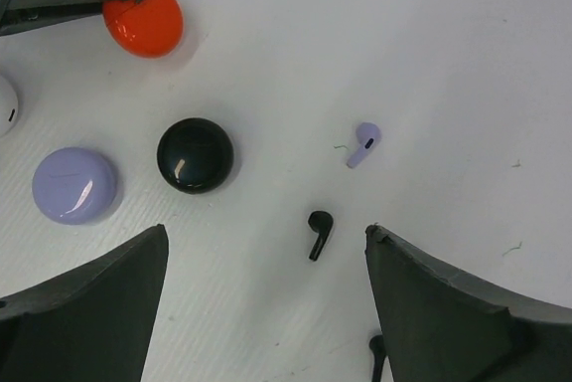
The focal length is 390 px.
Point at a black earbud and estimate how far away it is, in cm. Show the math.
Location: (321, 220)
Edges: (320, 211), (320, 252)
Span in pixels = 252 - 211 = 41 px
Physical span ~ 2.6 cm
Depth = focal length * physical span / span in pixels = 390 * 2.6 / 41 = 24.7 cm
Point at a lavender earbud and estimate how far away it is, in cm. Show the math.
Location: (368, 135)
Edges: (360, 161), (372, 123)
Span in pixels = sqrt((372 - 360)**2 + (161 - 123)**2) = 40 px
Physical span ~ 2.7 cm
Depth = focal length * physical span / span in pixels = 390 * 2.7 / 40 = 26.3 cm
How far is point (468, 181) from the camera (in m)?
0.266
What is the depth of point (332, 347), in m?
0.249
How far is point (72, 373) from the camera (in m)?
0.077
